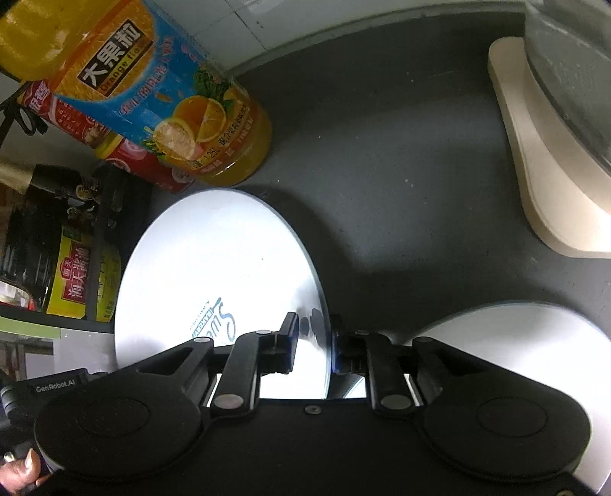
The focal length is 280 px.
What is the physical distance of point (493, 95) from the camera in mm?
153

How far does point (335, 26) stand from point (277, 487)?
253mm

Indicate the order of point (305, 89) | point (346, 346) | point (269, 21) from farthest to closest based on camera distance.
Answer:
point (305, 89)
point (269, 21)
point (346, 346)

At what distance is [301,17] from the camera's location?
6.26 inches

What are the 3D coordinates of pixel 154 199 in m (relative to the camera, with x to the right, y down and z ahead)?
(-0.178, -0.062, 0.281)

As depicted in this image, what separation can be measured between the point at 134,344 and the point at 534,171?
291mm

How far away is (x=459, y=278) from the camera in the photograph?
14.7cm

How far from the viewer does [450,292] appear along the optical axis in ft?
0.48

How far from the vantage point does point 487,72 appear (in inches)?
6.17

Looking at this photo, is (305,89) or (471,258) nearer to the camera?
(471,258)

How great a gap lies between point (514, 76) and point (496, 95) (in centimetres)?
3.1

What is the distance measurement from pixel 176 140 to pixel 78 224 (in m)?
0.15

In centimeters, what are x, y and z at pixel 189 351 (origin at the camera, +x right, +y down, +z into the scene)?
(-4.0, 3.1, 8.2)

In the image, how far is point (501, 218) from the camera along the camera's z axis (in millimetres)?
141

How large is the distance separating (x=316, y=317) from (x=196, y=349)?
0.231ft

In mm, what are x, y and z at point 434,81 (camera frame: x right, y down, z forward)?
(94, -132, 174)

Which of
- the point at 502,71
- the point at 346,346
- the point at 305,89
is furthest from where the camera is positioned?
the point at 305,89

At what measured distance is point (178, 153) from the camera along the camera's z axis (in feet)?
0.56

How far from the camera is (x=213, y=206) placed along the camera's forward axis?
0.582ft

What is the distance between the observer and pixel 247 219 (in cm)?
17.1

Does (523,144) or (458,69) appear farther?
(458,69)

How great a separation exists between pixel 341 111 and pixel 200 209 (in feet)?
0.42
